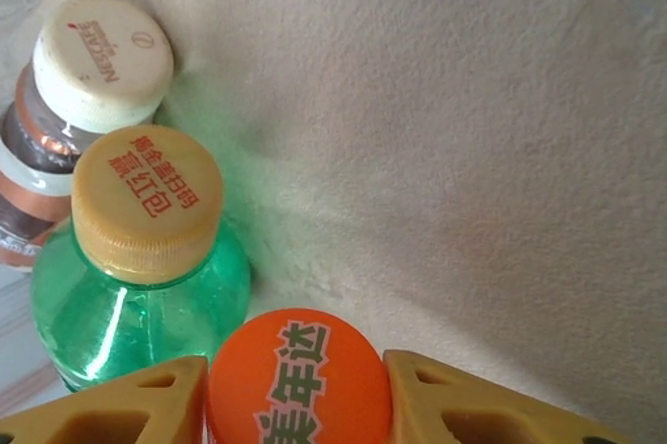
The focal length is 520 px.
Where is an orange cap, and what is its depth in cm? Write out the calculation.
Pixel: (298, 398)
Edges: (207, 409), (391, 409)
Size in pixels = 391 − 207 = 184 px
Physical size ≈ 2.8 cm
Distance from the camera = focal length × physical size ÷ size in pixels = 520 × 2.8 ÷ 184 = 7.9 cm
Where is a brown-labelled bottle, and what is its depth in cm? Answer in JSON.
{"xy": [96, 76], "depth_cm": 12.0}
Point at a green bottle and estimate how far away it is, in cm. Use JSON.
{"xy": [140, 286], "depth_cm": 10.8}
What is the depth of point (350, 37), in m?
0.085
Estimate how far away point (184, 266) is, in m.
0.103
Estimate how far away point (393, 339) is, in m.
0.118
